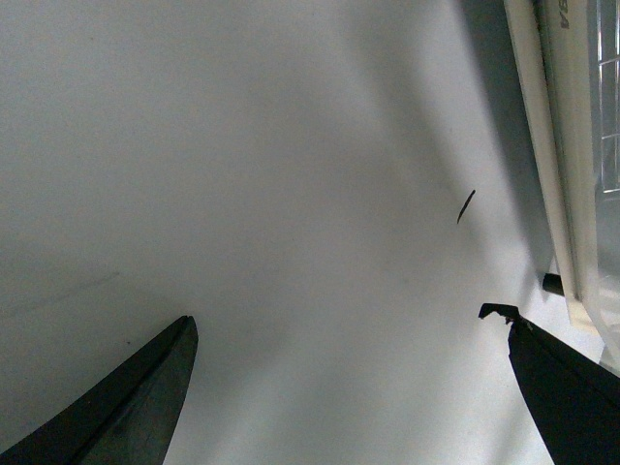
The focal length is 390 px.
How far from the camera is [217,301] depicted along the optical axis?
0.103 m

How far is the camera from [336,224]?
0.424 ft

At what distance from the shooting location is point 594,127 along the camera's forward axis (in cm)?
14.5

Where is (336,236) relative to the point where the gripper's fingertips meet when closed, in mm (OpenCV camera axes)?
(0, -22, 29)

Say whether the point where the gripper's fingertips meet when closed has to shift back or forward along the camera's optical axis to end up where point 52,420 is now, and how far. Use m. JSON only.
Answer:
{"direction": "back", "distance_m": 0.037}

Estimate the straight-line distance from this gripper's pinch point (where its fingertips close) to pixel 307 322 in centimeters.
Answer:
2.9

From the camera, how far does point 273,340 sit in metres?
0.119

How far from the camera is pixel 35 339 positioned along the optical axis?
76 mm

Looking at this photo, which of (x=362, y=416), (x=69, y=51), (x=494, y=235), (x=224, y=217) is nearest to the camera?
(x=69, y=51)

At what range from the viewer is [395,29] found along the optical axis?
131mm

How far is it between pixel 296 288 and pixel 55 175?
7.1 centimetres

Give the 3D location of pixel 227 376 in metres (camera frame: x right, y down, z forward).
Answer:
(-0.023, 0.039, 0.109)

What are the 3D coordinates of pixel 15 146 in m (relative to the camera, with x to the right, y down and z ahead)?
(-0.053, -0.016, 0.068)

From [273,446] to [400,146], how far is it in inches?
4.50

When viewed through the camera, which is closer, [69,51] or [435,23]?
[69,51]

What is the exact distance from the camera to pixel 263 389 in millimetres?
119

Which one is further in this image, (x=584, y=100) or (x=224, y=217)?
(x=584, y=100)

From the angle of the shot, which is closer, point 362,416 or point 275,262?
point 275,262

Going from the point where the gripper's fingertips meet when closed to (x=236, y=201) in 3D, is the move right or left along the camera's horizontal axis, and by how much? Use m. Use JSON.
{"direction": "left", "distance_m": 0.028}

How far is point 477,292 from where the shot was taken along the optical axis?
8.66 inches

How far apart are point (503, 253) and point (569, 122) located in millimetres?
104

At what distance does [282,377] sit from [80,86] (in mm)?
96

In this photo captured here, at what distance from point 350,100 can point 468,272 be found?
127mm

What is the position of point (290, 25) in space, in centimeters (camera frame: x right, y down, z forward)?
(-0.5, -5.7, 10.3)

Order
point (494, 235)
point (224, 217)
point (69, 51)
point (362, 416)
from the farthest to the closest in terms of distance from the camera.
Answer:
point (494, 235)
point (362, 416)
point (224, 217)
point (69, 51)

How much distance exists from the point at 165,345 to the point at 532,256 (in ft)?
0.884

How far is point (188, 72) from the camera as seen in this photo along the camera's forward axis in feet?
0.285
